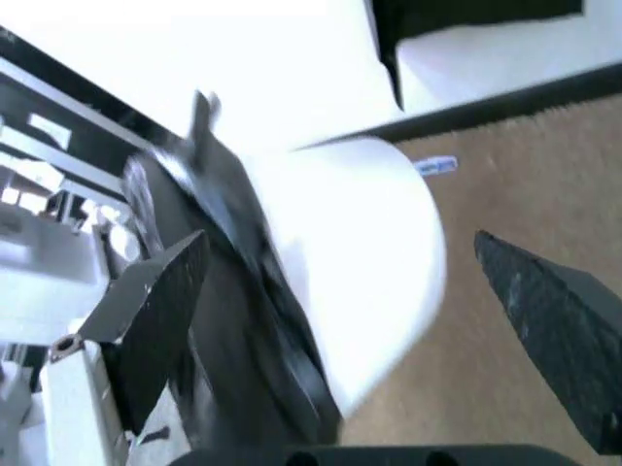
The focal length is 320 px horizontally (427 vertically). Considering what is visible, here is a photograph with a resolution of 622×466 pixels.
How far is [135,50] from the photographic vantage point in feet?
1.971

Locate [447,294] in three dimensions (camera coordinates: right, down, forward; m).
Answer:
(0.248, 0.081, 0.555)

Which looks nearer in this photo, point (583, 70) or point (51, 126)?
point (583, 70)

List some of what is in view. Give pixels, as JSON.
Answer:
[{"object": "trash bin", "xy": [364, 263]}]

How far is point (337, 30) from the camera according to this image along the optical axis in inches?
18.44

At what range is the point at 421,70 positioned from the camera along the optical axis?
510mm

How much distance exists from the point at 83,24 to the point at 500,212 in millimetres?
794

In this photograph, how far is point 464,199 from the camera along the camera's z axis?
57.2 cm

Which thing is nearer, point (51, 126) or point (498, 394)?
point (498, 394)

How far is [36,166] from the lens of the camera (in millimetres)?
1028

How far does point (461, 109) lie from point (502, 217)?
163 mm

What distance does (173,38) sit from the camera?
0.543 m

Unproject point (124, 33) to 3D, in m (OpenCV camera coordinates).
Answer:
(-0.332, -0.272, 0.566)

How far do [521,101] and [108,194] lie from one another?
1.302 metres

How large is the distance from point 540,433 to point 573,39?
1.325ft

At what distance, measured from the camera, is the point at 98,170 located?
1154mm

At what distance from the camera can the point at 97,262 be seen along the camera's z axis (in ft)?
5.629

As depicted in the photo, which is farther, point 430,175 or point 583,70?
point 430,175
